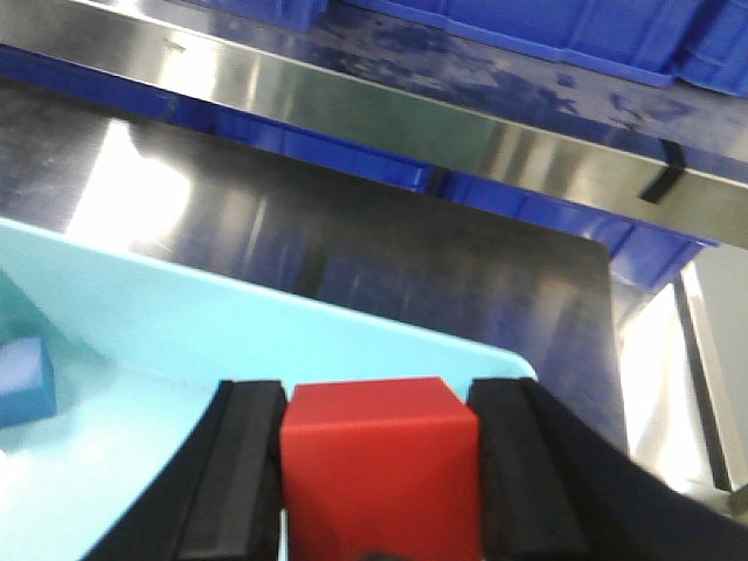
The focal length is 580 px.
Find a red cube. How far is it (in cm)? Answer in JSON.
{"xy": [380, 455], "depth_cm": 9.7}
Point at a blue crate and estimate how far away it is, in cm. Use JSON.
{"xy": [650, 254], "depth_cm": 104.5}
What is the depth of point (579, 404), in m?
0.411
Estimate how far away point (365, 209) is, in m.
0.511
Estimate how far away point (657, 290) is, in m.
1.109
